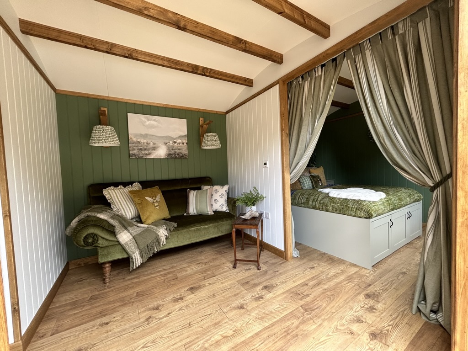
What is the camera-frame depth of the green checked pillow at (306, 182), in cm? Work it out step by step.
Edges: (307, 174), (307, 189)
True span across the line of sight ≈ 28.0 cm
Apparent span = 189 - 174 = 15 px
Focal length ≈ 190 px
Depth = focal length · true span / apparent span = 190 · 28.0 / 15 = 354.7 cm
